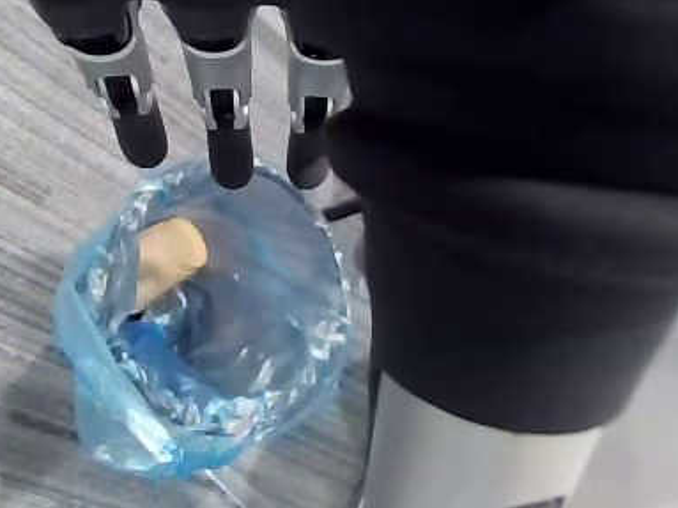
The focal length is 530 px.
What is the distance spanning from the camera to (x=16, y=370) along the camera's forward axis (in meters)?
0.538

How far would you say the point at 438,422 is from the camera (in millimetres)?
71

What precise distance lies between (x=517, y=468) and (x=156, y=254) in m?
0.488

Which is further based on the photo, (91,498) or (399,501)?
(91,498)

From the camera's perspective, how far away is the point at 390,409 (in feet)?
0.252

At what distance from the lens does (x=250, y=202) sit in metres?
0.529

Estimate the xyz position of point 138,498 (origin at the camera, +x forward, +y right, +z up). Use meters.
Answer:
(0.600, -0.228, -0.277)

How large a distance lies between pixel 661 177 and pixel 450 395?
3.5cm

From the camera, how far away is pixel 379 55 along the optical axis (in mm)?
61

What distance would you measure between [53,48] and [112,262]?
0.332 m

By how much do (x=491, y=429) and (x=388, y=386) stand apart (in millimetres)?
15

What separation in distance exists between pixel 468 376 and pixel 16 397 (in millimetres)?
597

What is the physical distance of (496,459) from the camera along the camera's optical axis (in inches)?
2.81

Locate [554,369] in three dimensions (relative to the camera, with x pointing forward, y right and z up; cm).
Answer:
(6.3, 2.5, -1.4)

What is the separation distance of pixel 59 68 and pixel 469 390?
0.636 m

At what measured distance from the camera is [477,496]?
7.7 cm

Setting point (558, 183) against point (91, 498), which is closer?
point (558, 183)

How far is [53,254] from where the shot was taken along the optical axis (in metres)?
0.563

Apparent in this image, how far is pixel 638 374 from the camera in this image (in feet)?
0.243

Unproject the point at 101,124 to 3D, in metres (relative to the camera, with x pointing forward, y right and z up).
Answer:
(0.596, -0.268, 0.145)

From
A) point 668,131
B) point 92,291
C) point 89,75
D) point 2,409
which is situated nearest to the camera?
point 668,131

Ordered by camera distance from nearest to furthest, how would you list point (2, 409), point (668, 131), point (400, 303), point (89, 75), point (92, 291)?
1. point (668, 131)
2. point (400, 303)
3. point (89, 75)
4. point (92, 291)
5. point (2, 409)
